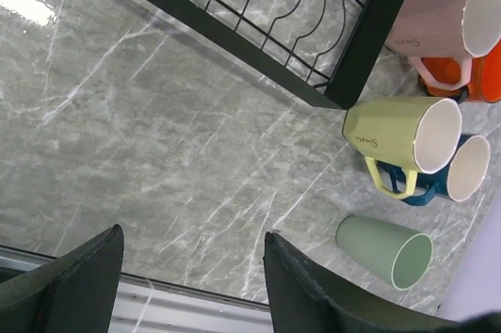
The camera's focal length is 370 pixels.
1. Which horizontal direction in the image must a gripper holding the yellow cup at (409,133) go to deliver it to the orange cup at (488,86), left or right?
right
2. Mirror the photo across its vertical centre line. From the green cup at (394,252), which way is the orange cup at (488,86) now, left or right?
left
